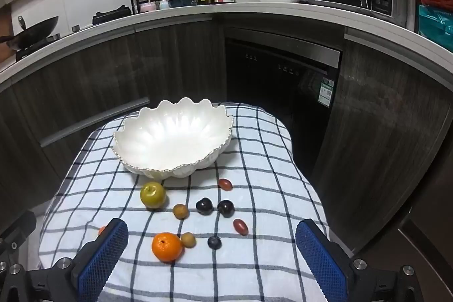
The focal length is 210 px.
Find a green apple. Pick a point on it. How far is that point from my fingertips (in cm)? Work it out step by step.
Where the fingertips would meet: at (213, 215), depth ≈ 12.9 cm
Green apple: at (153, 194), depth ≈ 34.2 cm
Ahead = object depth − fingertip depth = 34.2 − 12.9 = 21.3 cm
Right of the fingertips ≈ -10.3 cm
Down from the fingertips ≈ 2.6 cm
Straight-line distance = √(ahead² + right² + down²) = √(21.3² + (-10.3)² + 2.6²) = 23.8 cm
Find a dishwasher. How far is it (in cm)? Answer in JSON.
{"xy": [281, 79], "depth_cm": 65.5}
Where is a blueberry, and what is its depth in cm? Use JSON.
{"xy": [214, 242], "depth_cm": 29.3}
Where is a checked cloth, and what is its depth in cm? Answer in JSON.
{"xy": [259, 195], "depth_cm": 36.4}
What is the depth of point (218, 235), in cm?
31.2
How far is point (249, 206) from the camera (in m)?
0.351
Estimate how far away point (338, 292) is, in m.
0.056
